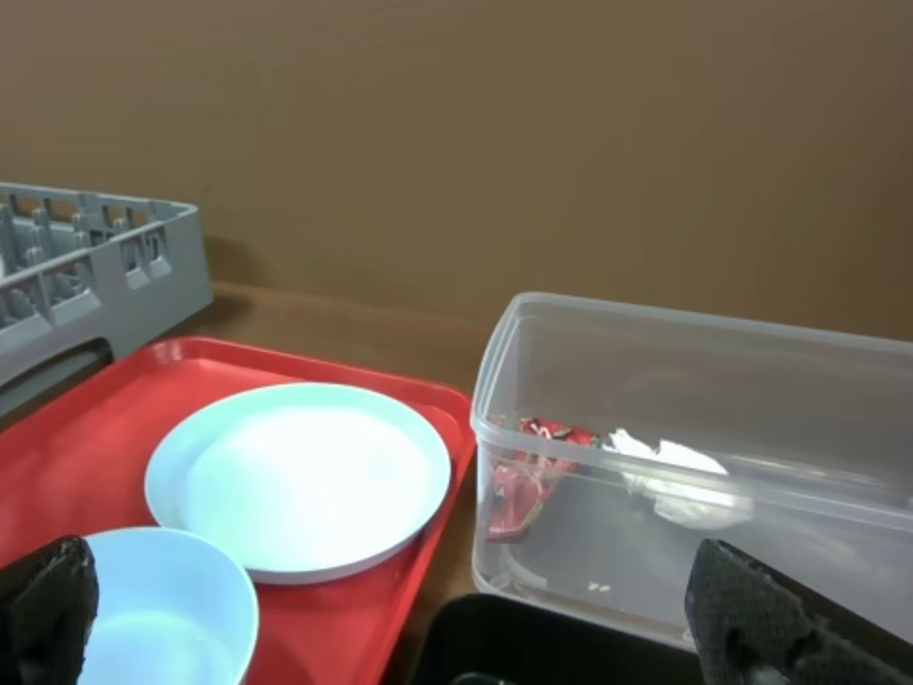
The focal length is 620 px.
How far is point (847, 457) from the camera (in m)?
0.399
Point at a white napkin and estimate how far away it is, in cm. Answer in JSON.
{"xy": [704, 510], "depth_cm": 25.6}
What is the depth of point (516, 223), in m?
0.586
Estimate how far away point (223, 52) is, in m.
0.608
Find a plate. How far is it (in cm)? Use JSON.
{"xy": [303, 472], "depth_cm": 39.9}
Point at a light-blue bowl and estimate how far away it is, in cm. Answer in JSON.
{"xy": [175, 626], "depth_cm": 28.4}
